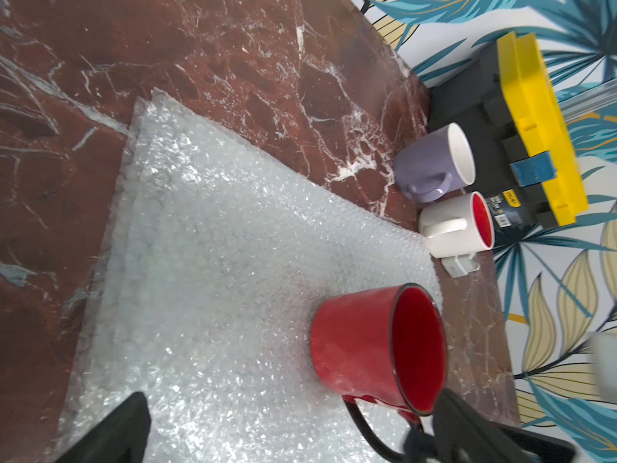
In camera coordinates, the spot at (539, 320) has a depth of 0.691 m.
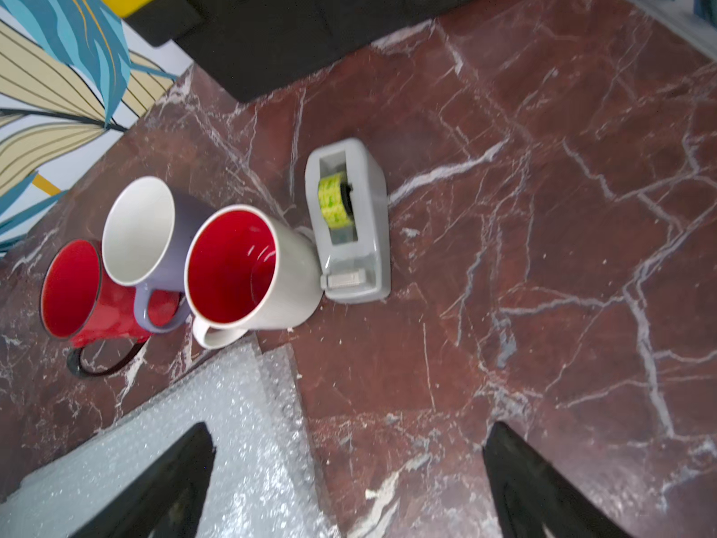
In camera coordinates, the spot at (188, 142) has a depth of 0.371 m.
